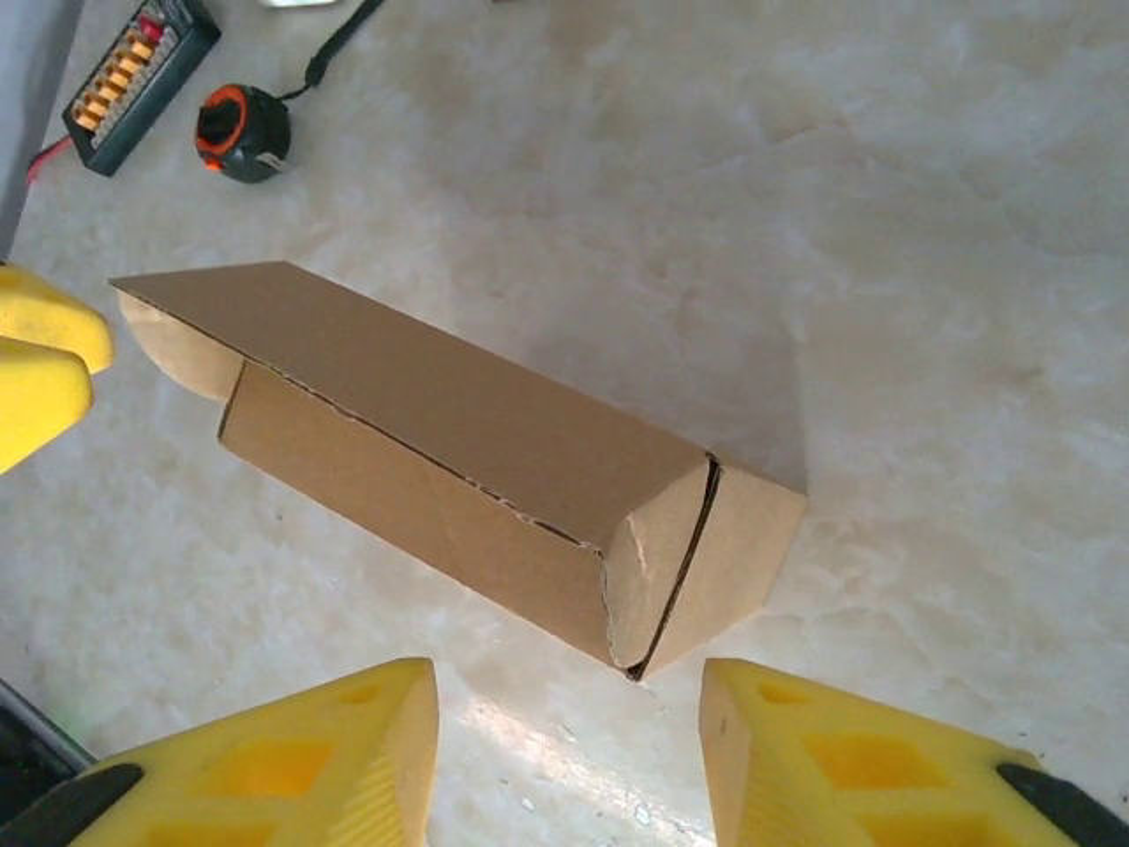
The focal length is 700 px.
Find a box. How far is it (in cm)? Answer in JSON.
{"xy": [440, 461], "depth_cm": 12.4}
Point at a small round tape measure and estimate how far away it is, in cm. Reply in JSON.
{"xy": [240, 133], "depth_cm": 40.9}
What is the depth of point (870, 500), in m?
0.269
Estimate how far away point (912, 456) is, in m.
0.265
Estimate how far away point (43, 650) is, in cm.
48.1
